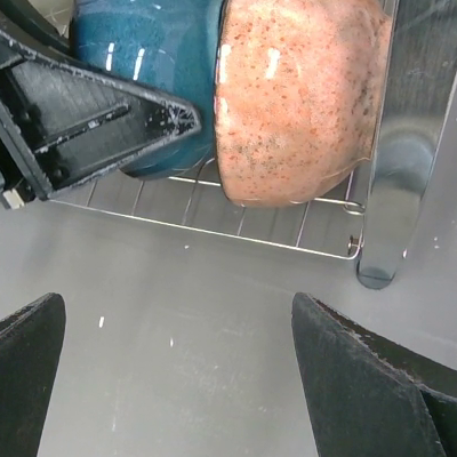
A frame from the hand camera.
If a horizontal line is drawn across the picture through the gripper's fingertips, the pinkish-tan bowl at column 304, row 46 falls above it.
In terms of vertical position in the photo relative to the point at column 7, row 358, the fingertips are further up.
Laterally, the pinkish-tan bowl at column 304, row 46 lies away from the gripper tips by 5 cm right.
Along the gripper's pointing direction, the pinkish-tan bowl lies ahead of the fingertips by 9 cm.
